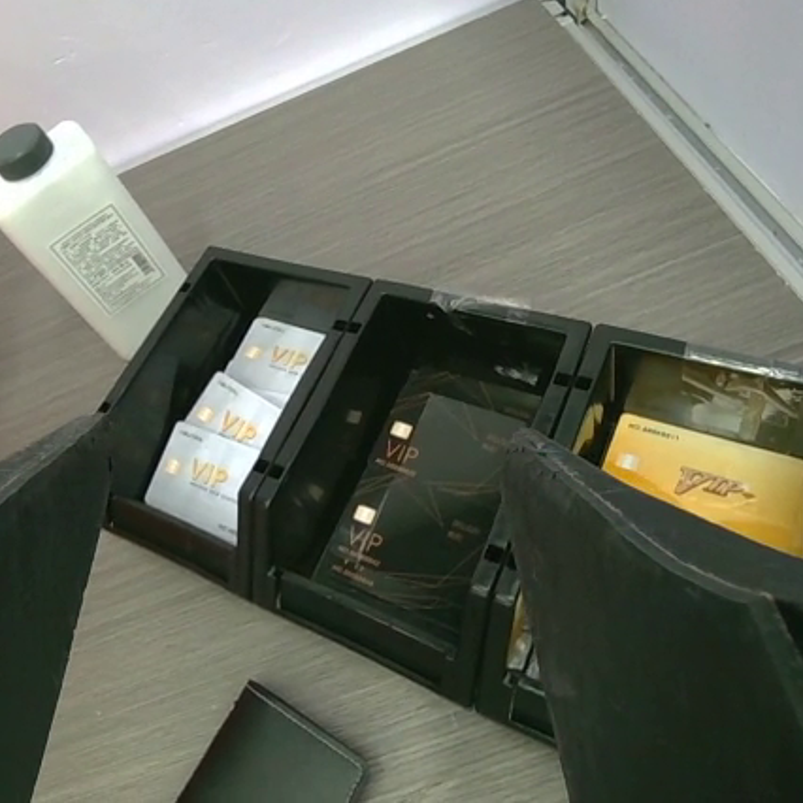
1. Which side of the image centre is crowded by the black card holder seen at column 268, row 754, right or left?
Left.
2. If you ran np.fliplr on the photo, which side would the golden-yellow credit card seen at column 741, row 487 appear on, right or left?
Left.
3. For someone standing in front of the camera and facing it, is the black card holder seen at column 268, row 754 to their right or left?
Right.
